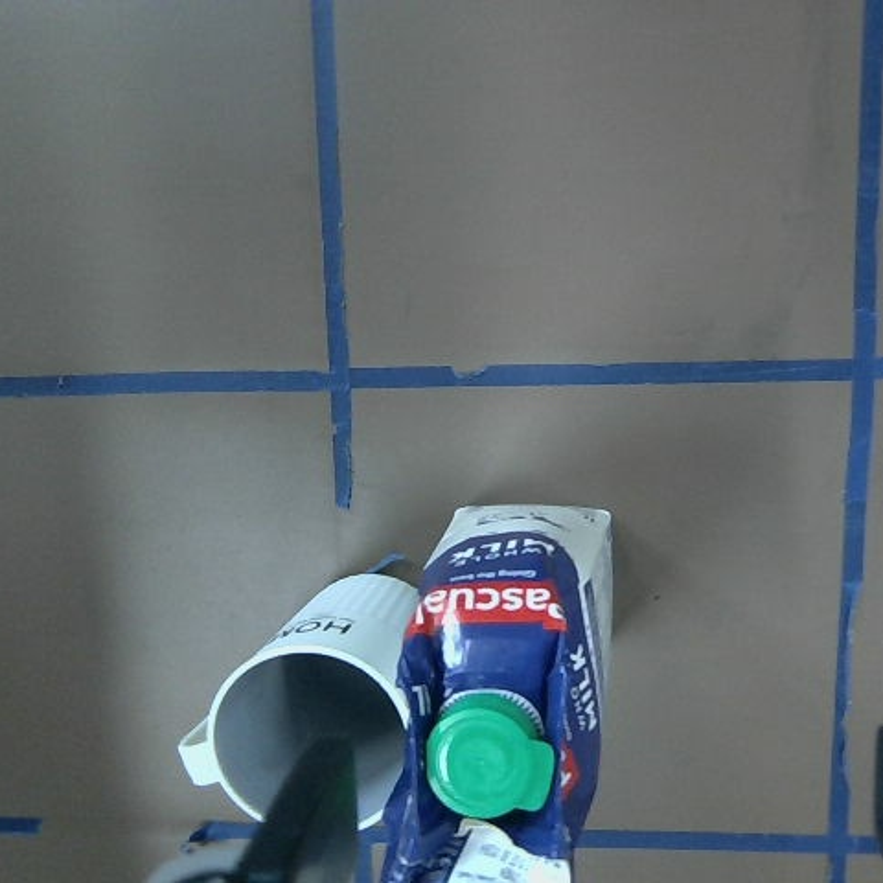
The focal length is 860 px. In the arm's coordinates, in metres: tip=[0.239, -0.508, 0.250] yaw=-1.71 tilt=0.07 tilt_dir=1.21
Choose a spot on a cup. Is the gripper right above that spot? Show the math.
Cup: at (319, 679)
Going straight down, the gripper lands at: (608, 510)
Offset right in the picture ~ -0.143 m
Offset up in the picture ~ -0.080 m
Picture right, in the arm's axes = (cos(yaw), sin(yaw)) = (cos(-1.71), sin(-1.71)) = (-0.139, -0.990)
Picture up, in the arm's axes = (-sin(yaw), cos(yaw)) = (0.990, -0.139)
Move = offset right * picture right + offset up * picture up = -0.143 * (-0.139, -0.990) + (-0.080) * (0.990, -0.139) = (-0.059, 0.153) m
Target = tip + move = (0.239, -0.508) + (-0.059, 0.153) = (0.180, -0.355) m
Length of the move = sqrt((-0.059)**2 + 0.153**2) = 0.164 m
Lined up (within 0.02 m)? 0.164 >= 0.02, so no
